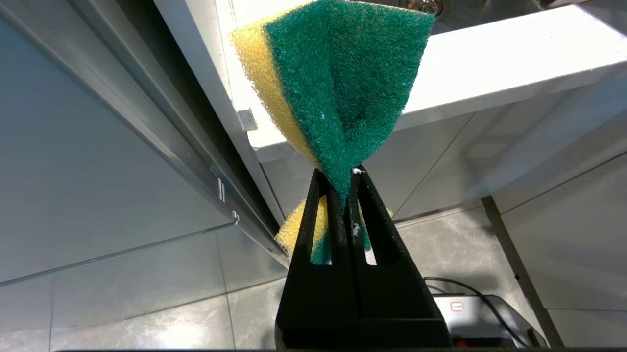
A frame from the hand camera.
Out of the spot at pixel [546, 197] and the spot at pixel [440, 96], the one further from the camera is the spot at pixel [546, 197].
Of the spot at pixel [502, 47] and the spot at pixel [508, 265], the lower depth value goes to the spot at pixel [502, 47].
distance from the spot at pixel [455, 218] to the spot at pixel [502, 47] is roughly 85.8 cm
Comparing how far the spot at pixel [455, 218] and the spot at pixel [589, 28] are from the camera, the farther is the spot at pixel [455, 218].
